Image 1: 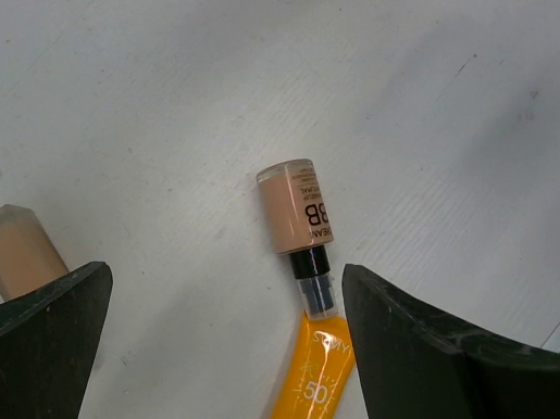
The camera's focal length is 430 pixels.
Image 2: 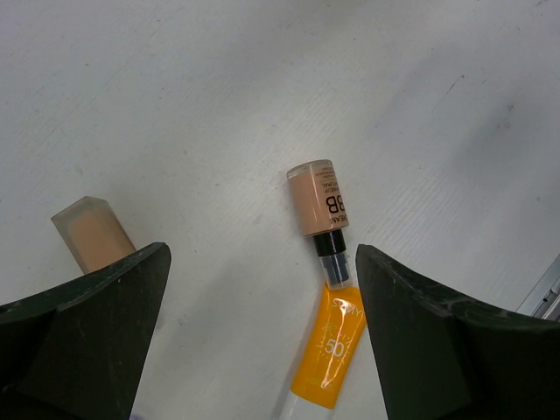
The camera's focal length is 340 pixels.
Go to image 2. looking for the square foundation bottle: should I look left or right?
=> left
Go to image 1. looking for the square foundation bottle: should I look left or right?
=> left
